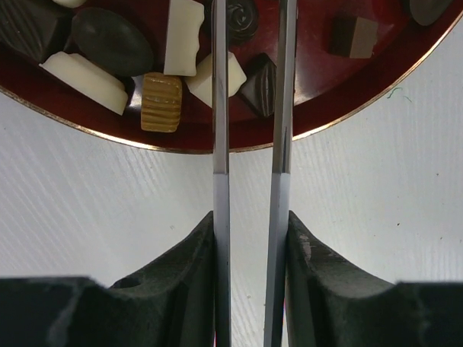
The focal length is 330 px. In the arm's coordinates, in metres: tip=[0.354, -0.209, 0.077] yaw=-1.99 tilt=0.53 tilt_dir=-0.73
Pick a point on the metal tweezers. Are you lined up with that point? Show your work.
Metal tweezers: pixel (282, 130)
Going straight down, the gripper lands at: (234, 165)
Gap right in the image ≈ 0.008 m
Gap up in the image ≈ 0.043 m
Image right, in the arm's axes = (cos(yaw), sin(yaw)) = (cos(-1.99), sin(-1.99)) = (-0.407, -0.913)
Image up, in the arm's axes = (-sin(yaw), cos(yaw)) = (0.913, -0.407)
Move = gap right × image right + gap up × image up = 0.008 × (-0.407, -0.913) + 0.043 × (0.913, -0.407) = (0.036, -0.025) m
Target = tip + move = (0.354, -0.209) + (0.036, -0.025) = (0.390, -0.234) m
Distance to move = √(0.036² + (-0.025)²) = 0.044 m
Lined up (within 0.02 m)? 0.044 ≥ 0.02, so no
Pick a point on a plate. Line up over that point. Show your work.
Plate: pixel (341, 83)
Going straight down, the gripper lands at: (234, 165)
Gap right in the image ≈ 0.063 m
Gap up in the image ≈ 0.050 m
Image right, in the arm's axes = (cos(yaw), sin(yaw)) = (cos(-1.99), sin(-1.99)) = (-0.407, -0.913)
Image up, in the arm's axes = (-sin(yaw), cos(yaw)) = (0.913, -0.407)
Move = gap right × image right + gap up × image up = 0.063 × (-0.407, -0.913) + 0.050 × (0.913, -0.407) = (0.020, -0.078) m
Target = tip + move = (0.354, -0.209) + (0.020, -0.078) = (0.374, -0.287) m
Distance to move = √(0.020² + (-0.078)²) = 0.081 m
Lined up before moving (within 0.02 m)? 0.081 ≥ 0.02, so no
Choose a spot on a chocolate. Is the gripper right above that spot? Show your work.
Chocolate: pixel (108, 39)
Going straight down, the gripper lands at: (234, 165)
Gap right in the image ≈ -0.058 m
Gap up in the image ≈ 0.075 m
Image right, in the arm's axes = (cos(yaw), sin(yaw)) = (cos(-1.99), sin(-1.99)) = (-0.407, -0.913)
Image up, in the arm's axes = (-sin(yaw), cos(yaw)) = (0.913, -0.407)
Move = gap right × image right + gap up × image up = -0.058 × (-0.407, -0.913) + 0.075 × (0.913, -0.407) = (0.092, 0.022) m
Target = tip + move = (0.354, -0.209) + (0.092, 0.022) = (0.446, -0.187) m
Distance to move = √(0.092² + 0.022²) = 0.095 m
Lined up (within 0.02 m)? 0.095 ≥ 0.02, so no
